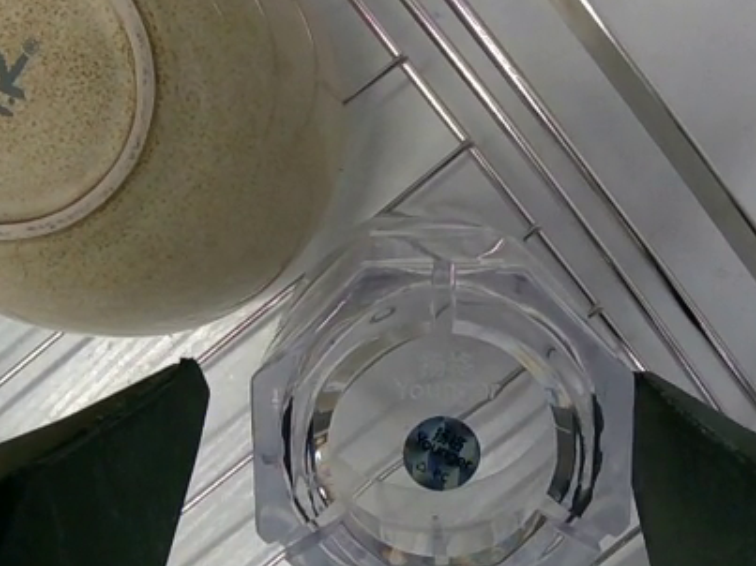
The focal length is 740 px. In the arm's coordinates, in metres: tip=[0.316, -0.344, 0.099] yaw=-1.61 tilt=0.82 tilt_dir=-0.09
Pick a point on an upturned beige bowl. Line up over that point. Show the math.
Upturned beige bowl: at (70, 87)
Where the gripper would land: (410, 384)
Error right in the picture ≈ -0.063 m
Error up in the picture ≈ 0.058 m
Picture right, in the arm's axes = (cos(yaw), sin(yaw)) = (cos(-1.61), sin(-1.61)) = (-0.039, -0.999)
Picture up, in the arm's axes = (-sin(yaw), cos(yaw)) = (0.999, -0.039)
Move = error right × picture right + error up × picture up = -0.063 × (-0.039, -0.999) + 0.058 × (0.999, -0.039) = (0.060, 0.061) m
Target = tip + move = (0.316, -0.344) + (0.060, 0.061) = (0.376, -0.283) m
Length of the move = √(0.060² + 0.061²) = 0.086 m
Lined up already (within 0.02 m)? 0.086 ≥ 0.02, so no
